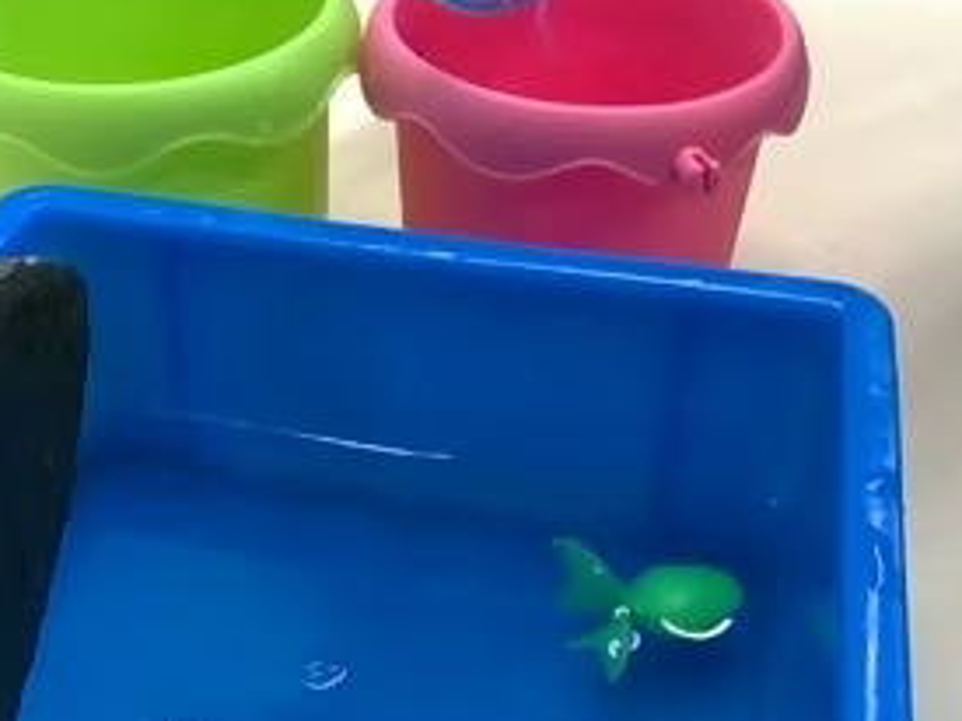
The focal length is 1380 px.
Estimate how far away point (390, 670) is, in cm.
30.0
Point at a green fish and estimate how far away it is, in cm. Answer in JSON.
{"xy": [690, 607], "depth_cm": 29.3}
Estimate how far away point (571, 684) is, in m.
0.295
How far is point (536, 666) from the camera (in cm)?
29.9
